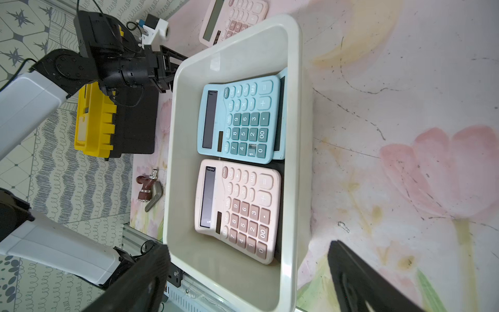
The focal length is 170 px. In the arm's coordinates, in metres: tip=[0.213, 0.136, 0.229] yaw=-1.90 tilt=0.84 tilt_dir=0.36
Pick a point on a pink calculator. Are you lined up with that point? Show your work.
Pink calculator: pixel (238, 191)
Going straight down, the gripper lands at: (297, 224)
Gap right in the image ~ -0.111 m
Gap up in the image ~ 0.020 m
Image right, in the arm's axes = (cos(yaw), sin(yaw)) = (cos(-1.90), sin(-1.90)) = (-0.323, -0.946)
Image up, in the arm's axes = (-sin(yaw), cos(yaw)) = (0.946, -0.323)
Move = gap right * image right + gap up * image up = -0.111 * (-0.323, -0.946) + 0.020 * (0.946, -0.323) = (0.055, 0.099) m
Goal = tip + move = (0.213, 0.136) + (0.055, 0.099) = (0.268, 0.235) m
Length of the move = sqrt(0.055**2 + 0.099**2) = 0.113 m
Lined up (within 0.02 m)? 0.113 >= 0.02, so no
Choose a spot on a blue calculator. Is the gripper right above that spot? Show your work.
Blue calculator: pixel (240, 105)
Going straight down, the gripper lands at: (297, 224)
Gap right in the image ~ -0.107 m
Gap up in the image ~ 0.145 m
Image right, in the arm's axes = (cos(yaw), sin(yaw)) = (cos(-1.90), sin(-1.90)) = (-0.323, -0.946)
Image up, in the arm's axes = (-sin(yaw), cos(yaw)) = (0.946, -0.323)
Move = gap right * image right + gap up * image up = -0.107 * (-0.323, -0.946) + 0.145 * (0.946, -0.323) = (0.172, 0.054) m
Goal = tip + move = (0.213, 0.136) + (0.172, 0.054) = (0.385, 0.190) m
Length of the move = sqrt(0.172**2 + 0.054**2) = 0.180 m
Lined up (within 0.02 m)? 0.180 >= 0.02, so no
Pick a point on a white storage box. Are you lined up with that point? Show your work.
White storage box: pixel (258, 287)
Going straight down, the gripper lands at: (297, 224)
Gap right in the image ~ -0.057 m
Gap up in the image ~ -0.078 m
Image right, in the arm's axes = (cos(yaw), sin(yaw)) = (cos(-1.90), sin(-1.90)) = (-0.323, -0.946)
Image up, in the arm's axes = (-sin(yaw), cos(yaw)) = (0.946, -0.323)
Move = gap right * image right + gap up * image up = -0.057 * (-0.323, -0.946) + (-0.078) * (0.946, -0.323) = (-0.055, 0.079) m
Goal = tip + move = (0.213, 0.136) + (-0.055, 0.079) = (0.158, 0.215) m
Length of the move = sqrt((-0.055)**2 + 0.079**2) = 0.096 m
Lined up (within 0.02 m)? 0.096 >= 0.02, so no
